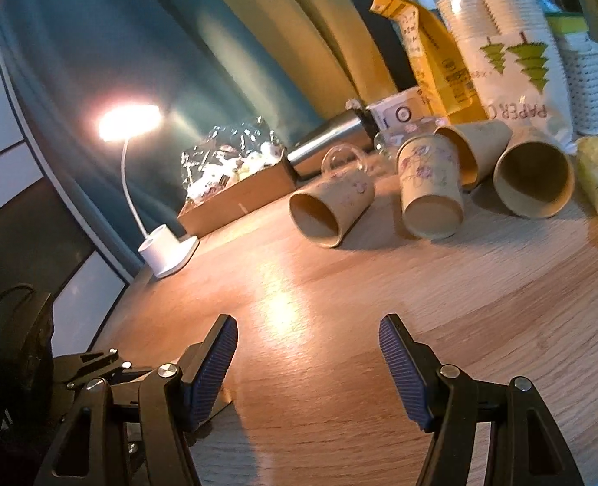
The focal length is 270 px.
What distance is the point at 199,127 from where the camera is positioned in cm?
52.6

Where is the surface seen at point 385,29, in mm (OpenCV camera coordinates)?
(181, -465, 419)

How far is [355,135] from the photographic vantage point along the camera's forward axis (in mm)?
436

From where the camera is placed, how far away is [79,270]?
1.557 ft

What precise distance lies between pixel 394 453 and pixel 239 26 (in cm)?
56.9

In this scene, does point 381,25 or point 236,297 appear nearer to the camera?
point 236,297

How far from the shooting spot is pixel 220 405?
190 mm

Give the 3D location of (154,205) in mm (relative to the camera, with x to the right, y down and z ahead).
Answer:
(-357, -93, 588)

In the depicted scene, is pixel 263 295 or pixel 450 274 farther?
pixel 263 295

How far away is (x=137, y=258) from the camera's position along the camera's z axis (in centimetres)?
67.0

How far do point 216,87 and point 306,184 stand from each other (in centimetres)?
31.1

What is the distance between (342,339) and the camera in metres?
0.19

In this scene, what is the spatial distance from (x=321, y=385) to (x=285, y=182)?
0.39m

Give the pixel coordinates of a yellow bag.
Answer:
(438, 63)

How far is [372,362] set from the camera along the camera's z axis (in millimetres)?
164

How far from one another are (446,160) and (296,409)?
0.24 m

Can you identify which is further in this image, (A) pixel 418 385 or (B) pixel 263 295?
(B) pixel 263 295

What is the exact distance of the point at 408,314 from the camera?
0.18 metres

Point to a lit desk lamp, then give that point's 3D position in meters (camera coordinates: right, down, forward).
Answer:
(167, 250), at (-0.273, 0.014, 0.507)
